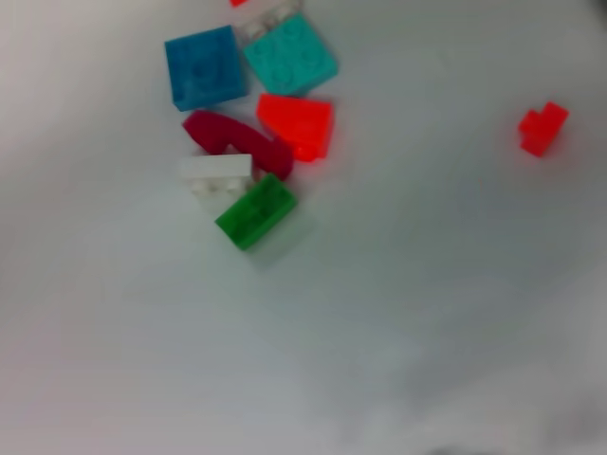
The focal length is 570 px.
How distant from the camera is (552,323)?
223 millimetres

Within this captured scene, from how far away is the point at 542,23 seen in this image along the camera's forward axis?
0.836 ft

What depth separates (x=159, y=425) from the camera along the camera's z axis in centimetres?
23.1

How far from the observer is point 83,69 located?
281 mm

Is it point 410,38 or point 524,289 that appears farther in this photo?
point 410,38

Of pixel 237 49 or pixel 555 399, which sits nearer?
pixel 555 399

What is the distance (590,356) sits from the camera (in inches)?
8.60

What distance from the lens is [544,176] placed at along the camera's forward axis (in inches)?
9.37

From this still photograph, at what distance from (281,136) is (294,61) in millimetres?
38

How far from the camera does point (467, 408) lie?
0.219 meters

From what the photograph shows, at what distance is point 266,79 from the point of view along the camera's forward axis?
0.839 feet

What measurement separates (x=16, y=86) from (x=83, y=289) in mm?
112

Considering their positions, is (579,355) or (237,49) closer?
(579,355)

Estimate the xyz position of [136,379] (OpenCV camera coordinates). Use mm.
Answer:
(-71, 61, 237)

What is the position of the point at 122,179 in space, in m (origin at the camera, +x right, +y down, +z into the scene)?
(-0.085, -0.023, 0.263)

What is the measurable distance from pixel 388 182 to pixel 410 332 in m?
0.064

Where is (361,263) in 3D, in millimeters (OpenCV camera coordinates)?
(22, 14, 238)

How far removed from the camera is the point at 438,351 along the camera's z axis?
226 millimetres

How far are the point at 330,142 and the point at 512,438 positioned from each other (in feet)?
0.456

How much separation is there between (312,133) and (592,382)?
14.5cm

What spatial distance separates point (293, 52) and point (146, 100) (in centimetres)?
7.4
